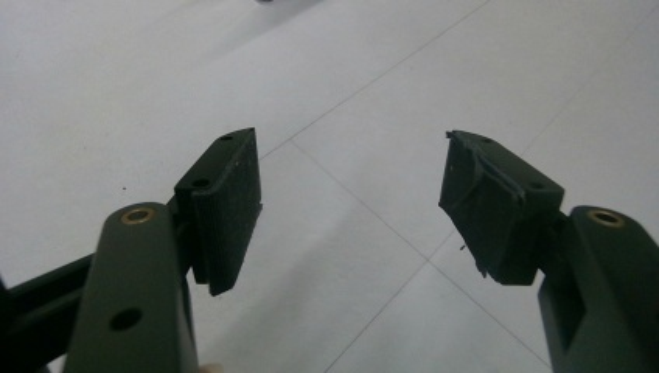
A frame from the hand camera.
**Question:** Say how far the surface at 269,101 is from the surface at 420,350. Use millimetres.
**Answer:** 148 mm.

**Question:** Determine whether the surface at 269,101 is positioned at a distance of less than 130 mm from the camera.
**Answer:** No.

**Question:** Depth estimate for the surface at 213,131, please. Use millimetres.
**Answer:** 183 mm.

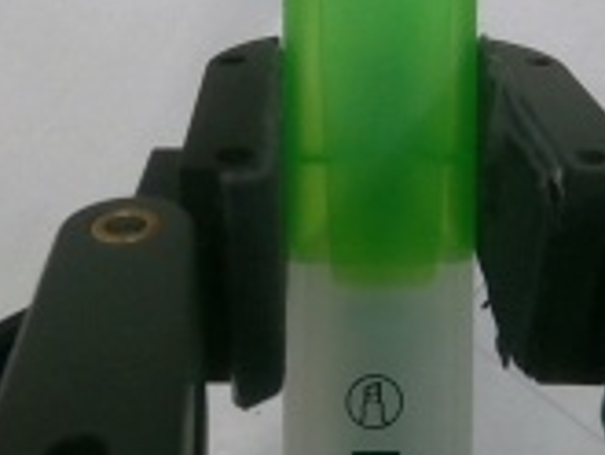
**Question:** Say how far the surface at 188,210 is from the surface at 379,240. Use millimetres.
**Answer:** 23 mm.

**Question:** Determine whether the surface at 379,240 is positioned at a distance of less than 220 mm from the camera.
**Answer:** Yes.

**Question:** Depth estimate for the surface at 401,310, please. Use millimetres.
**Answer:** 92 mm.

